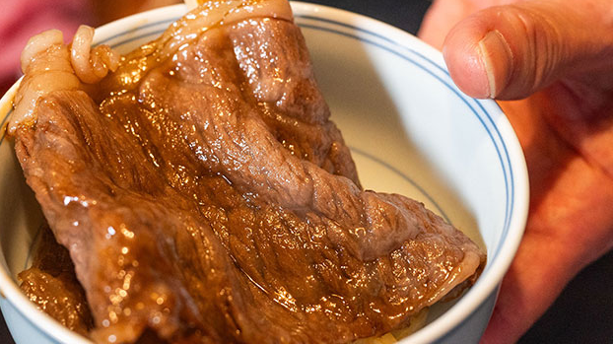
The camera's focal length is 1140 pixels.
How wide must the gripper open to fit around the sliced beef seen at (223, 196)? Measure in cm. Round it. 7 centimeters.
